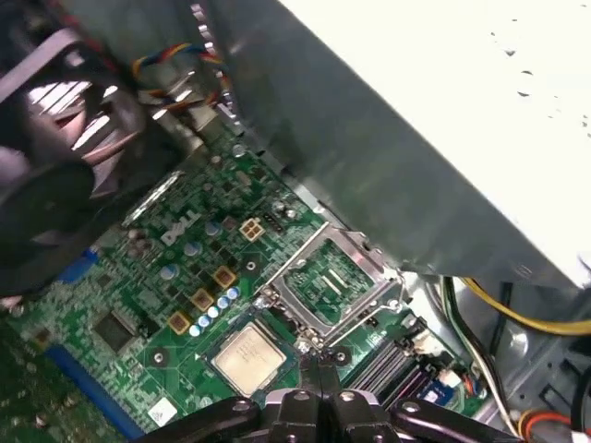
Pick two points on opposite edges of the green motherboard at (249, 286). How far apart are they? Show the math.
Real span ≈ 15.9 cm
Opposite edges: (121, 405), (323, 220)
Apparent span = sqrt((323 - 121)^2 + (405 - 220)^2) = 274 px
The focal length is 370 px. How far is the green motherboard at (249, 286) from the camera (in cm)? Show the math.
Depth = focal length * real span / apparent span = 370 * 15.9 / 274 = 21.5 cm
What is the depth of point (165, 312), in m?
0.214
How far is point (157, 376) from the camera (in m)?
0.210
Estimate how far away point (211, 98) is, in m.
0.179
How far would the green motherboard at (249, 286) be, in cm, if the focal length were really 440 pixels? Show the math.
Depth = focal length * real span / apparent span = 440 * 15.9 / 274 = 25.5 cm
